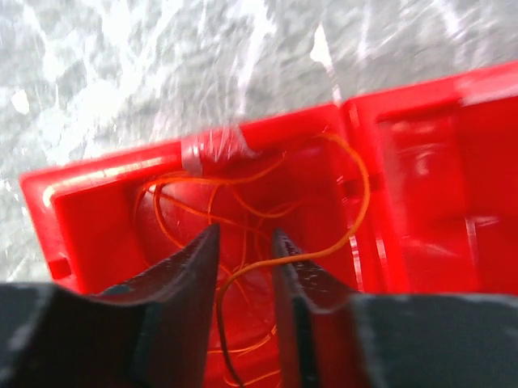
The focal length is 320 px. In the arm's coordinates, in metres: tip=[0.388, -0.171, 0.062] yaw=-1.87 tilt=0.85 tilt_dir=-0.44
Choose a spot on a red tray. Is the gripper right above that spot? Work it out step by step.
Red tray: at (435, 141)
Where the gripper would land: (236, 221)
Error right in the image ≈ 0.133 m
Error up in the image ≈ 0.053 m
Image right, in the arm's axes = (cos(yaw), sin(yaw)) = (cos(-1.87), sin(-1.87)) = (-0.295, -0.956)
Image up, in the arm's axes = (-sin(yaw), cos(yaw)) = (0.956, -0.295)
Move = error right × image right + error up × image up = 0.133 × (-0.295, -0.956) + 0.053 × (0.956, -0.295) = (0.011, -0.143) m
Goal = tip + move = (0.388, -0.171) + (0.011, -0.143) = (0.399, -0.314) m
Length of the move = √(0.011² + (-0.143)²) = 0.143 m
Lined up (within 0.02 m)? 0.143 ≥ 0.02, so no
